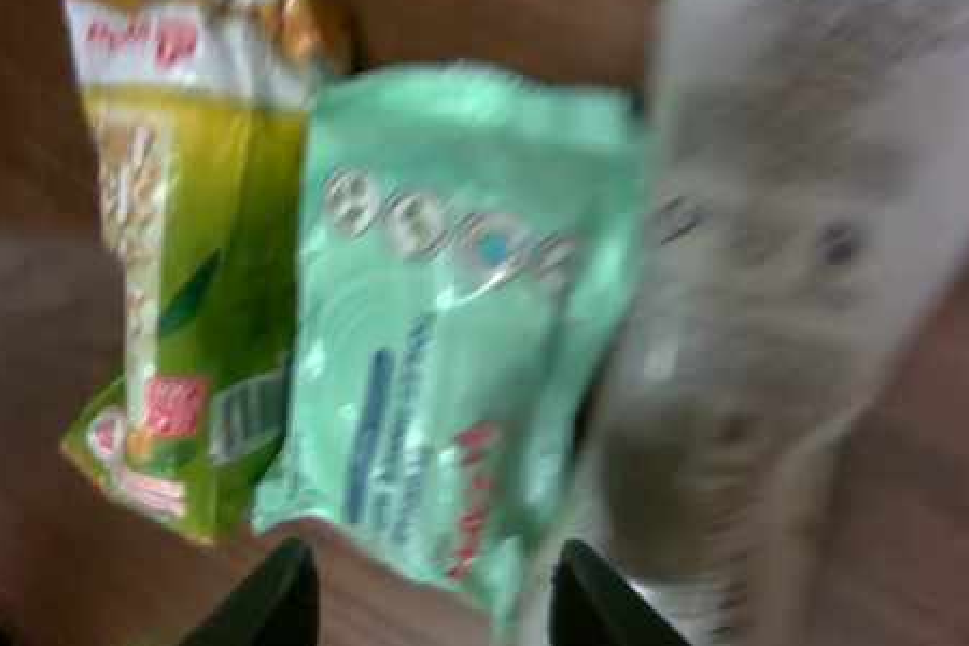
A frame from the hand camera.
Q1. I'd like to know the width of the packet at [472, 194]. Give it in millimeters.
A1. 64 mm wide.

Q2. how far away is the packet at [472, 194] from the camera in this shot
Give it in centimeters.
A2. That's 13 cm.

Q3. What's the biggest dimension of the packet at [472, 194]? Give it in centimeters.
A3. I make the packet at [472, 194] about 11 cm.

